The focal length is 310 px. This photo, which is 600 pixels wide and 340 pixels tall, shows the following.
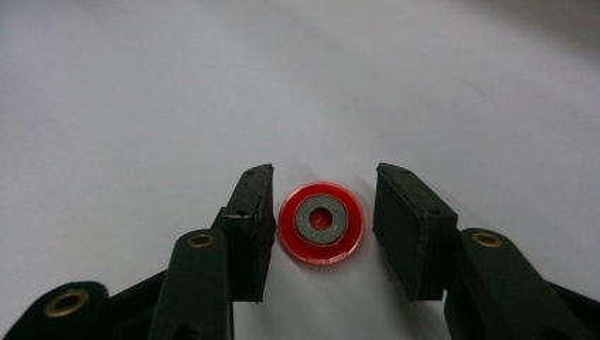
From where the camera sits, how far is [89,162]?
132 millimetres

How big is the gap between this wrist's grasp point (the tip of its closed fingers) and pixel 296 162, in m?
0.016

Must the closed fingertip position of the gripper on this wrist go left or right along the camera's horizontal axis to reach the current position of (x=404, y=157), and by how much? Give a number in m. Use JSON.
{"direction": "right", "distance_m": 0.031}

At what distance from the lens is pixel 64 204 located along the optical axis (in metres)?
0.123

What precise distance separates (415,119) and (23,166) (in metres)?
0.170

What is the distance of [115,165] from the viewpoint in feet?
0.425

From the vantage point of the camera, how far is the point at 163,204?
0.118m

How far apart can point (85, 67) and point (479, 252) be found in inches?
7.66

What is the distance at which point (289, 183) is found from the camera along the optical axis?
11.7cm

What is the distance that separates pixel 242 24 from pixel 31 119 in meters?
0.114

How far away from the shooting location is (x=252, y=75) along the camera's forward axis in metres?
0.147

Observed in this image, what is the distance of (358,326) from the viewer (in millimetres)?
91

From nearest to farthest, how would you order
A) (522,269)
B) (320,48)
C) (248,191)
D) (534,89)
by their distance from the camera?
1. (522,269)
2. (248,191)
3. (534,89)
4. (320,48)

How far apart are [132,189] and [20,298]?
50 mm

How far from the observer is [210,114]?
138mm

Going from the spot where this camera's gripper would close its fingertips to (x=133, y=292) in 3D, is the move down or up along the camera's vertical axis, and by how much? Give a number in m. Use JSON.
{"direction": "down", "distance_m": 0.018}

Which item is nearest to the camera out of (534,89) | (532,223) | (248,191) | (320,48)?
(248,191)

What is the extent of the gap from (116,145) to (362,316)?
0.398 feet

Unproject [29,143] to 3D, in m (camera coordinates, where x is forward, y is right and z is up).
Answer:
(0.140, -0.124, 0.012)

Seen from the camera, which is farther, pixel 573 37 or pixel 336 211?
pixel 573 37

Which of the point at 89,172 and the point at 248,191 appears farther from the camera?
the point at 89,172

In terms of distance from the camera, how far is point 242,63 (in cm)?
15.2

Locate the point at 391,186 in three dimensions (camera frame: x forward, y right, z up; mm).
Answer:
(80, 24, -4)

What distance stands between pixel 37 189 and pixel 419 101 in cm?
16.4

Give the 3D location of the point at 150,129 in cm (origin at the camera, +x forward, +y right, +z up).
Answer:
(13.7, -6.7, 1.8)

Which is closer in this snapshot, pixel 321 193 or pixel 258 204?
pixel 258 204

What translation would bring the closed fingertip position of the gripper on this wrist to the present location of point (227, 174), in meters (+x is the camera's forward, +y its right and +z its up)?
(0.009, -0.037, 0.004)
